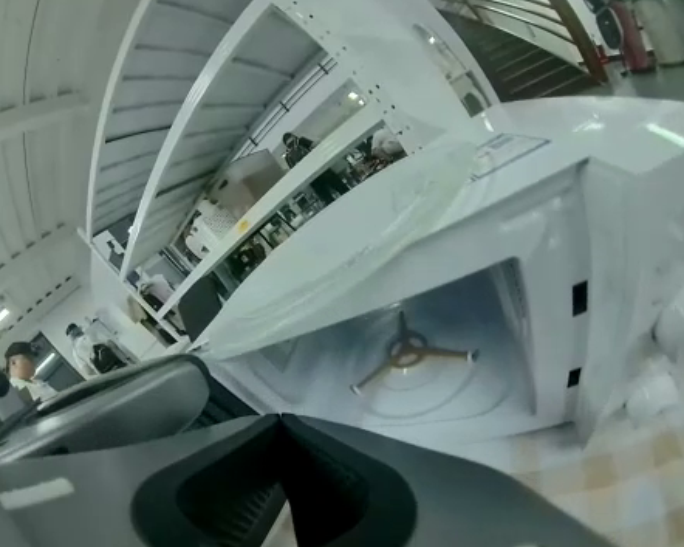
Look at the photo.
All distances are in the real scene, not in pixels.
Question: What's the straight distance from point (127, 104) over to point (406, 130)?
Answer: 1.177m

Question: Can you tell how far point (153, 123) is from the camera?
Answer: 0.936m

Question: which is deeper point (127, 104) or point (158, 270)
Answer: point (158, 270)

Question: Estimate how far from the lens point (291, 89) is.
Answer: 0.992m

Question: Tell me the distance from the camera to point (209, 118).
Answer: 0.744m

